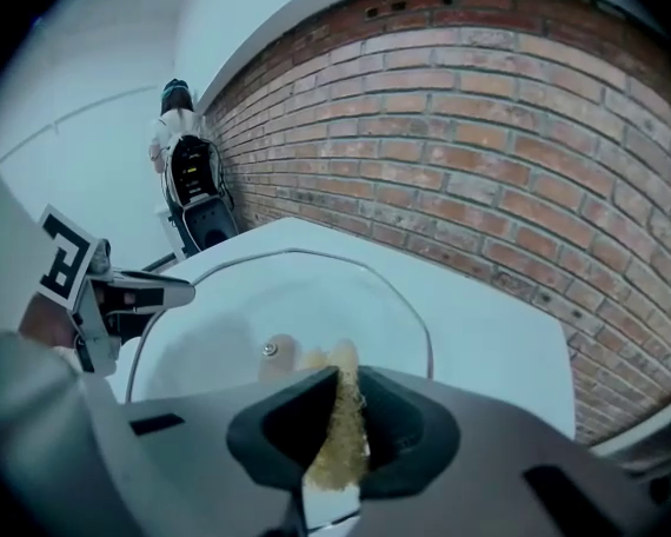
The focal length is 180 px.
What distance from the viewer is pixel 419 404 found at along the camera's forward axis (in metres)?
0.056

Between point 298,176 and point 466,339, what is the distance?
0.735m

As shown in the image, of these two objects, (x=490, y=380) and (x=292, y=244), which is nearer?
(x=490, y=380)

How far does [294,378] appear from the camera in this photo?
8.7 cm

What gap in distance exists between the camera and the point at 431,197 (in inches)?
14.94

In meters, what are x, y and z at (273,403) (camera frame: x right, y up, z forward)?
(-0.026, -0.054, 0.060)

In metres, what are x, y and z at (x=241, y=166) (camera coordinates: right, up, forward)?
(-0.571, 0.618, 0.948)

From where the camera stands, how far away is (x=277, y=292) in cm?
29.6

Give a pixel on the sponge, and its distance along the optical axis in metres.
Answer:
(340, 425), 0.085 metres

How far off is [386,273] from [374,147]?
344mm

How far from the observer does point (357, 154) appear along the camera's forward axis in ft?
1.511

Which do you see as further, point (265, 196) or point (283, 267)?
point (265, 196)

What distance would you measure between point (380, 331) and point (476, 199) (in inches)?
13.87

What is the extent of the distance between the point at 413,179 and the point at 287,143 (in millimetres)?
522

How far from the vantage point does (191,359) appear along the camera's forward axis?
0.190m

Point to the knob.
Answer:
[274, 356]

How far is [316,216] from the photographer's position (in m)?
0.696

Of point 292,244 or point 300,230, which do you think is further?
point 300,230

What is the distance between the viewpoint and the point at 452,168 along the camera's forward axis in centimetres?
31.8
